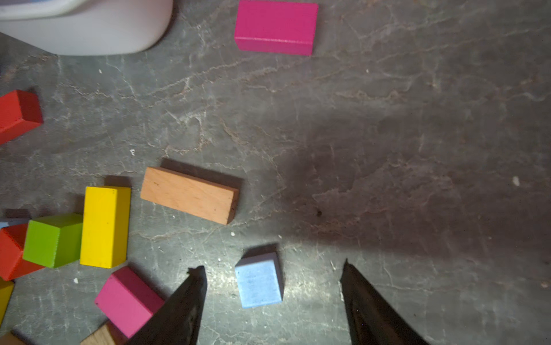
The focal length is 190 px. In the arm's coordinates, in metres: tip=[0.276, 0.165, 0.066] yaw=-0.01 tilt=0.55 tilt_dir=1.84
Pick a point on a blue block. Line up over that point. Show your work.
Blue block: pixel (257, 270)
Where the gripper would land: (285, 244)
Offset right in the image ≈ -0.018 m
Offset up in the image ≈ -0.013 m
Image right, in the arm's axes = (cos(yaw), sin(yaw)) = (cos(-0.01), sin(-0.01)) = (1.000, -0.010)
Image up, in the arm's axes = (-sin(yaw), cos(yaw)) = (0.010, 1.000)
Move = offset right × image right + offset up × image up = -0.018 × (1.000, -0.010) + (-0.013) × (0.010, 1.000) = (-0.018, -0.013) m
New position = tip + move = (0.276, 0.165) + (-0.018, -0.013) = (0.258, 0.152) m
Length of the move = √((-0.018)² + (-0.013)²) = 0.022 m
Lined up already (within 0.02 m)? 0.022 ≥ 0.02, so no
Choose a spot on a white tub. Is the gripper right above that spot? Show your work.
White tub: pixel (66, 26)
Where the gripper would land: (285, 244)
Offset right in the image ≈ -0.140 m
Offset up in the image ≈ 0.141 m
Image right, in the arm's axes = (cos(yaw), sin(yaw)) = (cos(-0.01), sin(-0.01)) = (1.000, -0.010)
Image up, in the arm's axes = (-sin(yaw), cos(yaw)) = (0.010, 1.000)
Move = offset right × image right + offset up × image up = -0.140 × (1.000, -0.010) + 0.141 × (0.010, 1.000) = (-0.139, 0.142) m
New position = tip + move = (0.276, 0.165) + (-0.139, 0.142) = (0.137, 0.307) m
Length of the move = √((-0.139)² + 0.142²) = 0.199 m
Lined up (within 0.02 m)? 0.199 ≥ 0.02, so no
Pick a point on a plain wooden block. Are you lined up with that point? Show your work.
Plain wooden block: pixel (205, 199)
Where the gripper would land: (285, 244)
Offset right in the image ≈ -0.058 m
Offset up in the image ≈ 0.032 m
Image right, in the arm's axes = (cos(yaw), sin(yaw)) = (cos(-0.01), sin(-0.01)) = (1.000, -0.010)
Image up, in the arm's axes = (-sin(yaw), cos(yaw)) = (0.010, 1.000)
Move = offset right × image right + offset up × image up = -0.058 × (1.000, -0.010) + 0.032 × (0.010, 1.000) = (-0.058, 0.033) m
New position = tip + move = (0.276, 0.165) + (-0.058, 0.033) = (0.218, 0.198) m
Length of the move = √((-0.058)² + 0.033²) = 0.067 m
Lined up (within 0.02 m)? 0.067 ≥ 0.02, so no
